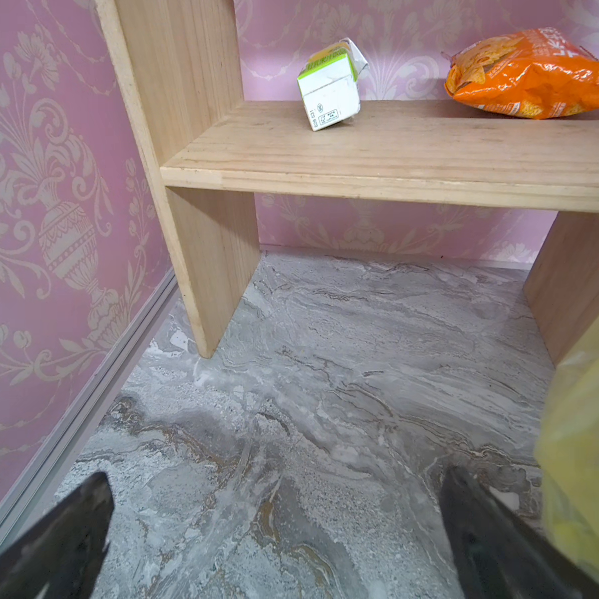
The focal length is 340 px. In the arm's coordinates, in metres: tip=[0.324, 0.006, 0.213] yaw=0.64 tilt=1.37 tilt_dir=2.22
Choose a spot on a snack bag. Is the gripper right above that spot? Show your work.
Snack bag: pixel (525, 73)
Spot straight below the gripper: below the image
Error right in the image: about 0.194 m
Error up in the image: about 0.261 m
Image right, in the arm's axes = (cos(yaw), sin(yaw)) = (cos(0.64), sin(0.64)) = (0.802, 0.597)
Image up, in the arm's axes = (-sin(yaw), cos(yaw)) = (-0.597, 0.802)
Move = error right * image right + error up * image up = 0.194 * (0.802, 0.597) + 0.261 * (-0.597, 0.802) = (0.000, 0.325) m
Goal = tip + move = (0.324, 0.006) + (0.000, 0.325) = (0.324, 0.331) m
Length of the move = sqrt(0.000^2 + 0.325^2) = 0.325 m
Lined up (within 0.02 m)? 0.325 >= 0.02, so no
